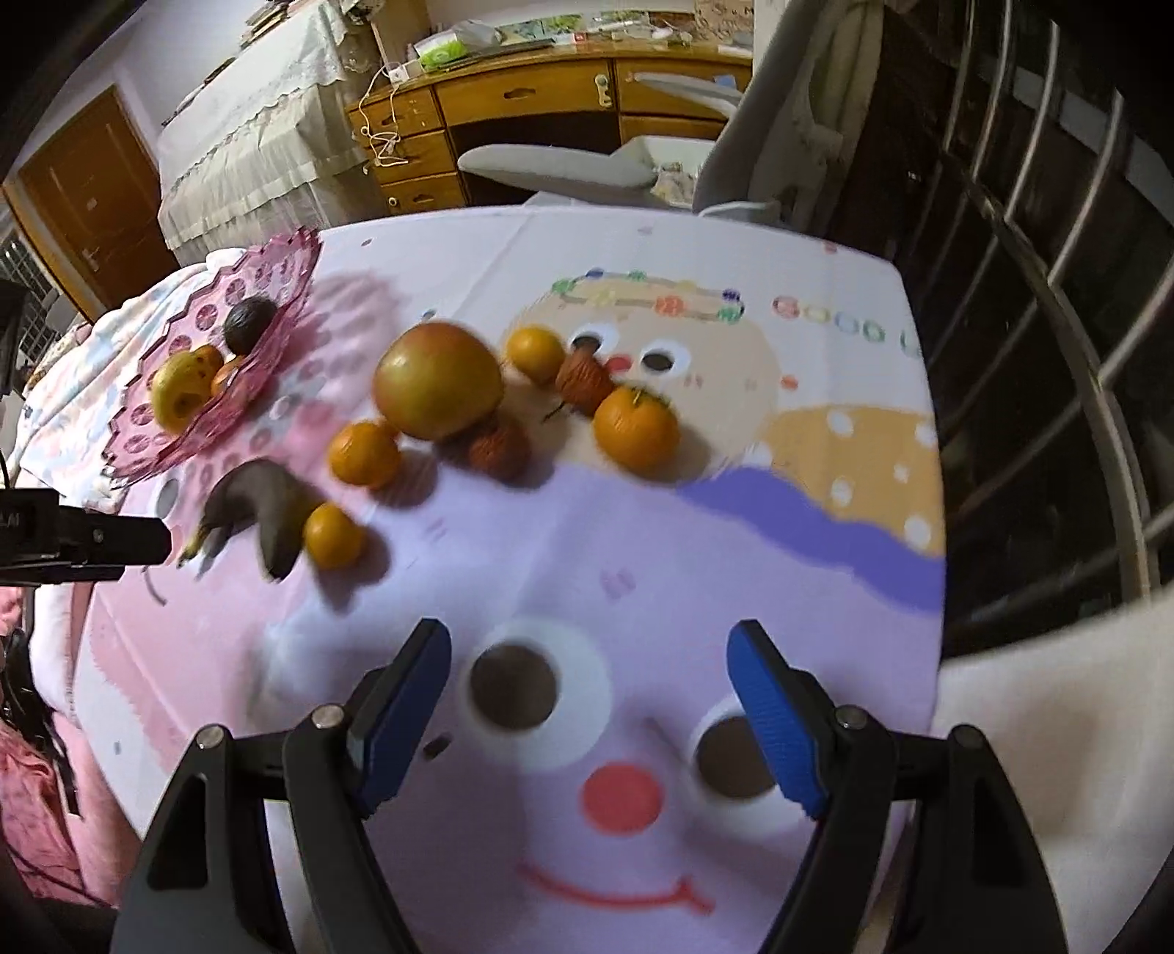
width of the small orange at [637, 432] in scene	40 mm
the small orange at [637, 432]/the dark avocado at [246, 323] farther from lens	the dark avocado
the dark avocado at [246, 323]–the small orange at [637, 432] distance	324 mm
